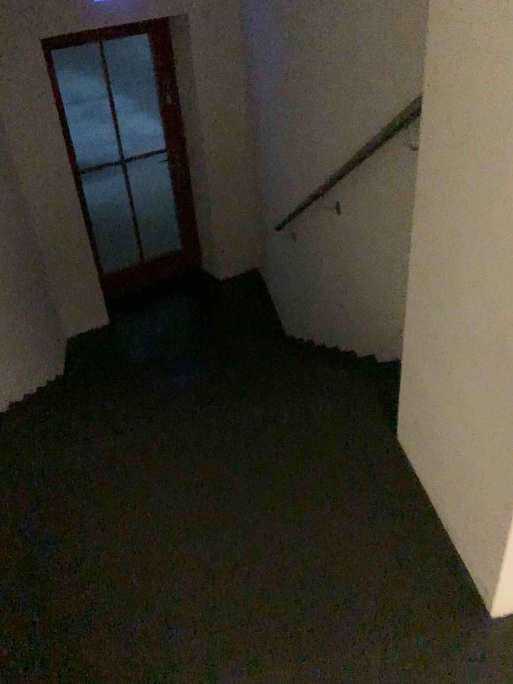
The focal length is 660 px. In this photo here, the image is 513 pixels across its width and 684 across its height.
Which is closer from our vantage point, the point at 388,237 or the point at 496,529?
the point at 496,529

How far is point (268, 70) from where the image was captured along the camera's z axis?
3803 mm

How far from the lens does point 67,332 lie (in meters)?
4.89

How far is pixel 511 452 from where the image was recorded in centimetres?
121

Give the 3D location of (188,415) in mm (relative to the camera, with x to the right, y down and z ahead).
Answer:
(-214, 231, 2065)

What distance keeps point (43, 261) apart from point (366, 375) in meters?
2.95

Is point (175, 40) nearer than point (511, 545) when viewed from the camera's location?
No

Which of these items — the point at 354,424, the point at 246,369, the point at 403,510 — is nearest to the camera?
the point at 403,510

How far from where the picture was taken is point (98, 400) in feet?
8.39

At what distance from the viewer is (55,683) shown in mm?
1383

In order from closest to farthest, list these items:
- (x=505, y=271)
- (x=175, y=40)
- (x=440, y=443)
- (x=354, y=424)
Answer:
(x=505, y=271) < (x=440, y=443) < (x=354, y=424) < (x=175, y=40)

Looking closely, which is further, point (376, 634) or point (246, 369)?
point (246, 369)

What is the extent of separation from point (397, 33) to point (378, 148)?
416 millimetres

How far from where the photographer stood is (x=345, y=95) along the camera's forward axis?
99.8 inches

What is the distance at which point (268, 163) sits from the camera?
4211 millimetres

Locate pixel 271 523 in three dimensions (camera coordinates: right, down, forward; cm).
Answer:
(4, 46, 168)

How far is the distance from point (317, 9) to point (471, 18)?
183cm

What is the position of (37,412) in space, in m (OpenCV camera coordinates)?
(-0.85, 0.27, 2.56)

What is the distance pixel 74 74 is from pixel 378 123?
2.97 metres

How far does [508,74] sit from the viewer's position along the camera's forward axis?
989mm

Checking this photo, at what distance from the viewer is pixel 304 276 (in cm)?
376

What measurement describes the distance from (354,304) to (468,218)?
1.77 m

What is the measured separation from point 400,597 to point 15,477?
110 cm
